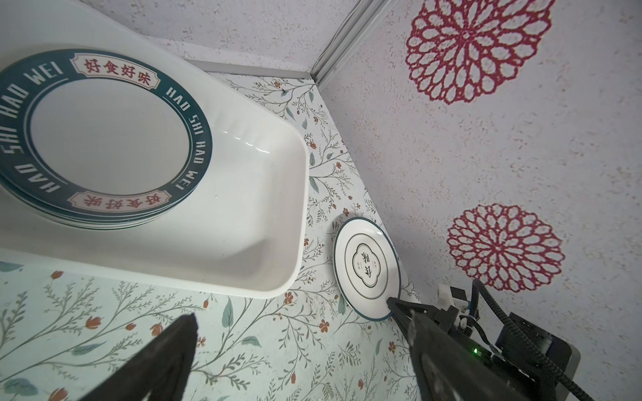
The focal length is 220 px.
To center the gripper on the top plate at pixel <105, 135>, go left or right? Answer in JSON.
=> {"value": "left"}
